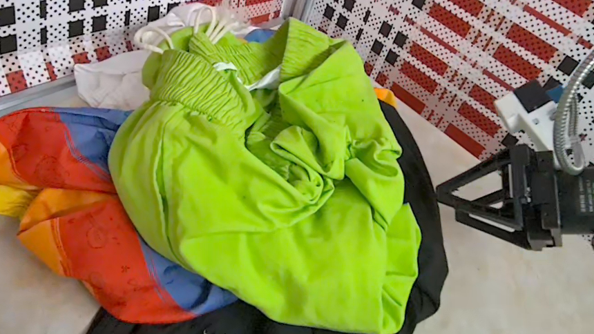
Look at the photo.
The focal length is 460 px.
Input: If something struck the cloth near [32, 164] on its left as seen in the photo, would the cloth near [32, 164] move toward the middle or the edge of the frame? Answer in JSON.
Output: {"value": "the middle"}
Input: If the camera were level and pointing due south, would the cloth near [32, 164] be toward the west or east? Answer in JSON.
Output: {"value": "east"}
